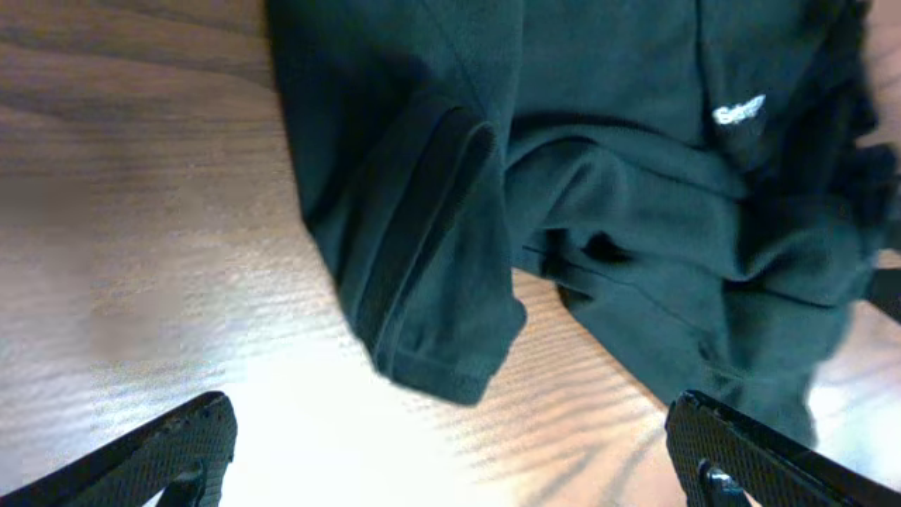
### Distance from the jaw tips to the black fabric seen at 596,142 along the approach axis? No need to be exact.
Roughly 14 cm

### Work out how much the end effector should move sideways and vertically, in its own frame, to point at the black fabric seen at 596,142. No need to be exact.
Right by 6 cm, then up by 3 cm

